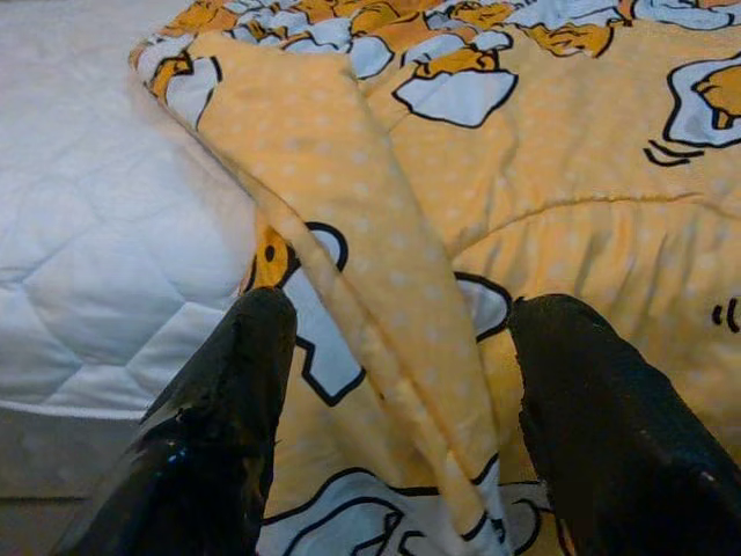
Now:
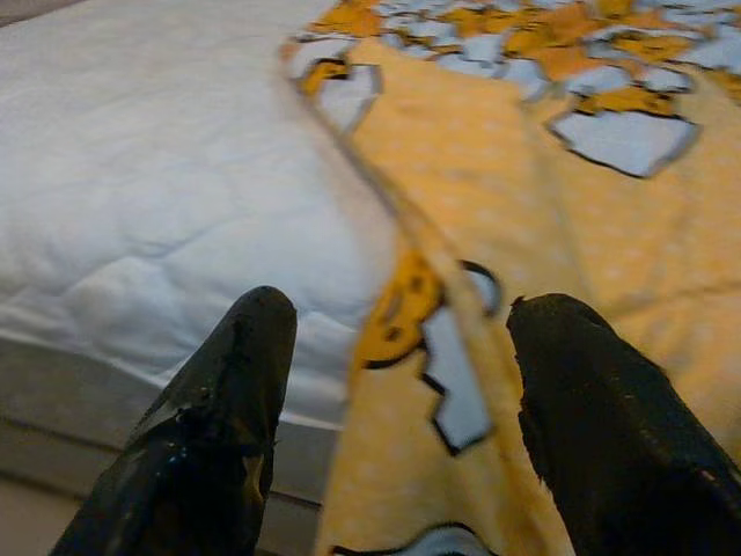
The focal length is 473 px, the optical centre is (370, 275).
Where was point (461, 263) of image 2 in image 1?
[307, 225]
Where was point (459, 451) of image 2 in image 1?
[337, 399]
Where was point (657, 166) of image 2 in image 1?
[485, 115]
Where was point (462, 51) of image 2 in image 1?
[311, 37]
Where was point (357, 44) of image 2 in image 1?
[195, 39]
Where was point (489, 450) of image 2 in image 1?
[364, 392]
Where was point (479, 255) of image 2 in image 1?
[323, 215]
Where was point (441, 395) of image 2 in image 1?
[307, 350]
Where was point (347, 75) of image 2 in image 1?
[190, 70]
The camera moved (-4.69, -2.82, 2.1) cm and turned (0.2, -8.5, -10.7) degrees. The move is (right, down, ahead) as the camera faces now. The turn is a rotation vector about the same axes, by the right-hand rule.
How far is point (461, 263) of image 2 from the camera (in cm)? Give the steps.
Same point in image 1: (307, 225)
Lens distortion: small
Corrected for the turn = (307, 225) rotated by (-0.2, 8.5, 10.7) degrees = (387, 223)
Disparity in x = 387 - 461 = -74 px
Pixels from centre = 387 - 370 = 17 px
Depth = (focal length × move right - pixels from centre × move ahead) / disparity = (473 × (-4.69) - 17 × 2.1) / (-74) = (-2218.37 - 35.7) / (-74) = -2254.07 / (-74) = 30.5 cm
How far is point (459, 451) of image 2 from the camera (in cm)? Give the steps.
Same point in image 1: (337, 399)
Lens distortion: small
Corrected for the turn = (337, 399) rotated by (-0.2, 8.5, 10.7) degrees = (384, 399)
Disparity in x = 384 - 459 = -75 px
Pixels from centre = 384 - 370 = 14 px
Depth = (focal length × move right - pixels from centre × move ahead) / disparity = (473 × (-4.69) - 14 × 2.1) / (-75) = (-2218.37 - 29.4) / (-75) = -2247.77 / (-75) = 30.0 cm
